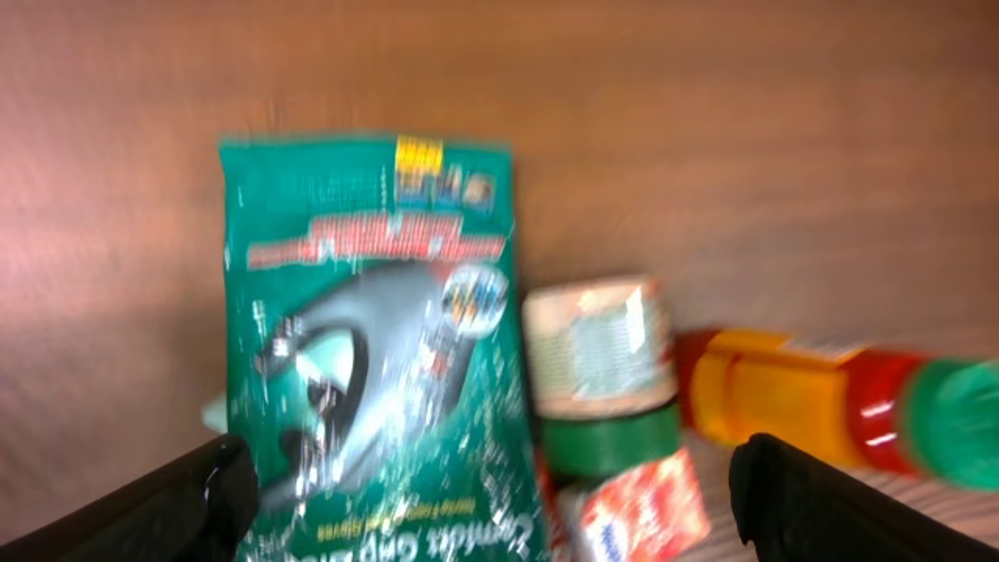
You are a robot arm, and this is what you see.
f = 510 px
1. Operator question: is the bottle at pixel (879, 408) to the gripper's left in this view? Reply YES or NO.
NO
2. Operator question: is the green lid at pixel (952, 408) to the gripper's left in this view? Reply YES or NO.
NO
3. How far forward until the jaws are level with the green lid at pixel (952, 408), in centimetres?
Roughly 5.5 cm ahead of the tips.
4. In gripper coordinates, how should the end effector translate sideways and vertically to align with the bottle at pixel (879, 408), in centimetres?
Move the gripper 13.0 cm right and 4.2 cm down.
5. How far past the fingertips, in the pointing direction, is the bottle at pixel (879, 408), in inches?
2.6 in forward.
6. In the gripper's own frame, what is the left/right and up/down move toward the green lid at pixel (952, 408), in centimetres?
Move 14.4 cm right and 3.3 cm down.
